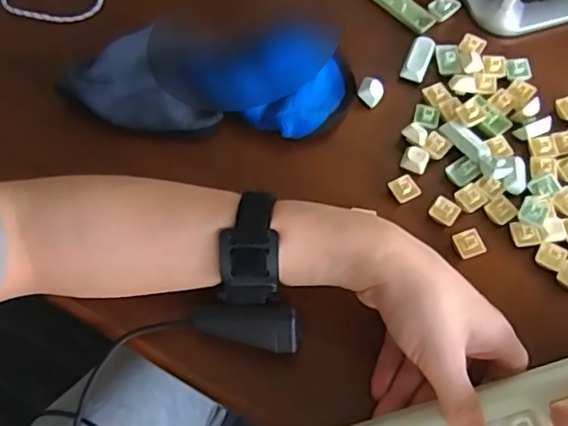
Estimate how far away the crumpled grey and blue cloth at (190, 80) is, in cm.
45.4
